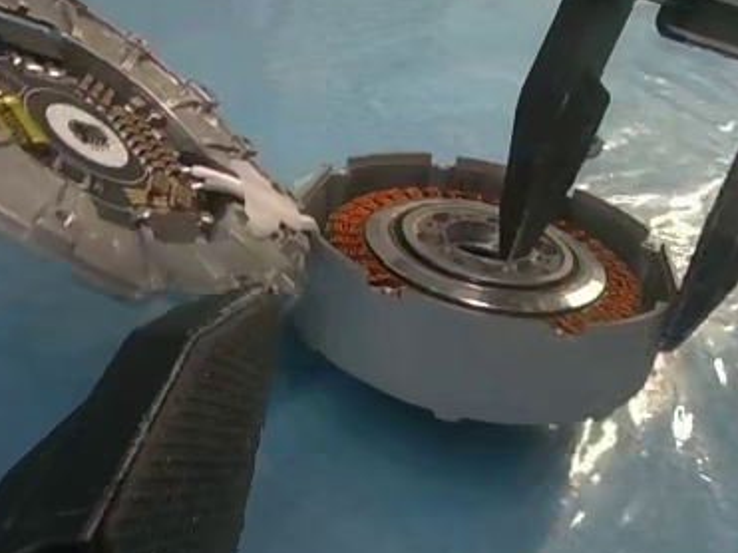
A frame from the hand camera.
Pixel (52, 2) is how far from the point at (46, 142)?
Estimated: 5.2 centimetres.
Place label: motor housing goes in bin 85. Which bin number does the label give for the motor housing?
The label says the motor housing goes in bin 85.
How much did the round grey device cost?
Can't tell from the photo.
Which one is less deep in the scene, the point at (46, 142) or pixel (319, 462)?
It's the point at (46, 142).
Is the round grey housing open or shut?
Open
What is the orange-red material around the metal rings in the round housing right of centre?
It looks like a ring of copper-coloured wire windings.
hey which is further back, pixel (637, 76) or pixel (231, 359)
Pixel (637, 76) is further away.
